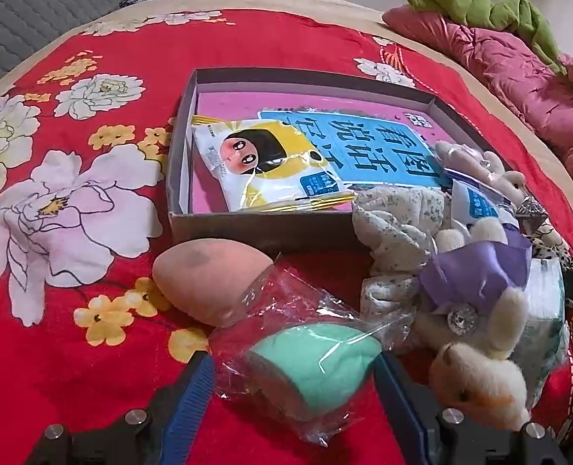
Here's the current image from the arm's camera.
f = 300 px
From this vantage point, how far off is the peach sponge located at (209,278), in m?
0.118 m
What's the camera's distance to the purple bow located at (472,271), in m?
0.113 m
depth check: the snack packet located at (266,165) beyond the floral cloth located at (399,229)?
Yes
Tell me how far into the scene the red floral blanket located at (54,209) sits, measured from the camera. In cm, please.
14.4 cm
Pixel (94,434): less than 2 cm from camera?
No
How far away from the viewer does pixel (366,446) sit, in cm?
10.7 cm
